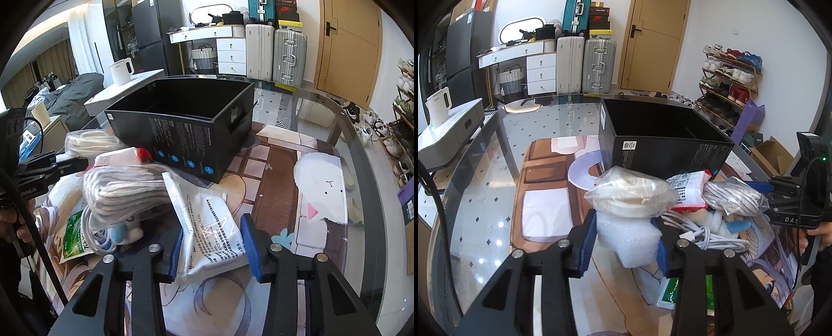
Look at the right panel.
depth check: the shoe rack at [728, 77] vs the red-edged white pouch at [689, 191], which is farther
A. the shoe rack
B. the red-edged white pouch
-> A.
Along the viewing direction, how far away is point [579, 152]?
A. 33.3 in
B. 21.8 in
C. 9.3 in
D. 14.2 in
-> C.
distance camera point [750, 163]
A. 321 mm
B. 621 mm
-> A.
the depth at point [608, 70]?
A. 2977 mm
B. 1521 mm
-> B.
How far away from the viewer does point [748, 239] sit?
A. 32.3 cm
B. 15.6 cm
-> B.
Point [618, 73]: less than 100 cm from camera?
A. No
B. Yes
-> A.
